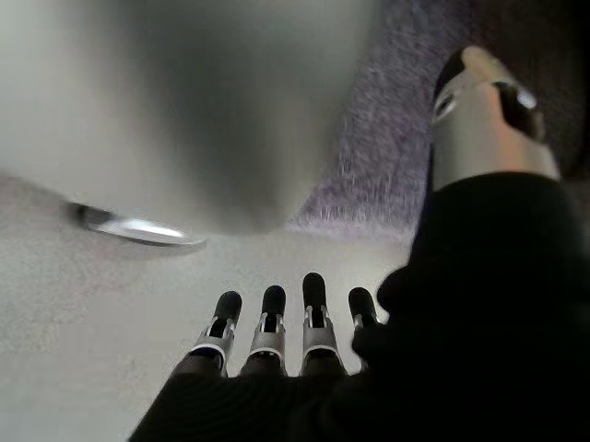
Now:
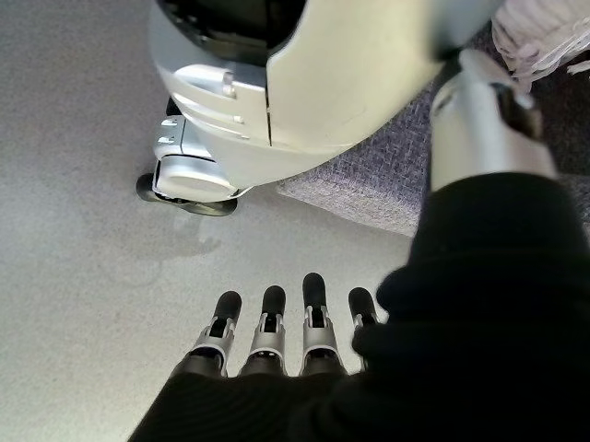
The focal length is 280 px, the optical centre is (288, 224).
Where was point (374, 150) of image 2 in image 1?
[358, 191]
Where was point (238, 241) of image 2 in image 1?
[237, 267]
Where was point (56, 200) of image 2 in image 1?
[51, 267]
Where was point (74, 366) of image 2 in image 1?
[105, 421]
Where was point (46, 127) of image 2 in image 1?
[24, 197]
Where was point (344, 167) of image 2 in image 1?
[332, 210]
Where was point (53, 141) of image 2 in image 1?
[34, 210]
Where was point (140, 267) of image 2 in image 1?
[148, 313]
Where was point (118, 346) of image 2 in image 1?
[143, 392]
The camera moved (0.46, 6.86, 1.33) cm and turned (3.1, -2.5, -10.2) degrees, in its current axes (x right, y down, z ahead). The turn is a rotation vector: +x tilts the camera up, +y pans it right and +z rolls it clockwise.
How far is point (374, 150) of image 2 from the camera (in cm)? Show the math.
Match in image 1: (358, 191)
Lens distortion: small
Corrected for the turn = (358, 191) rotated by (-3.1, 2.5, 10.2) degrees = (374, 220)
Shift in y = 220 - 150 = 70 px
Pixels from centre = 220 - 224 = -4 px
Depth = (focal length × move down - pixels from centre × move ahead) / shift = (280 × 6.86 - (-4) × 1.33) / 70 = (1920.8 - (-5.32)) / 70 = 1926.12 / 70 = 27.5 cm
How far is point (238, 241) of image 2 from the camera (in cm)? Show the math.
Match in image 1: (237, 267)
Lens distortion: small
Corrected for the turn = (237, 267) rotated by (-3.1, 2.5, 10.2) degrees = (241, 273)
Shift in y = 273 - 241 = 32 px
Pixels from centre = 273 - 224 = 49 px
Depth = (focal length × move down - pixels from centre × move ahead) / shift = (280 × 6.86 - 49 × 1.33) / 32 = (1920.8 - 65.17) / 32 = 1855.63 / 32 = 58.0 cm
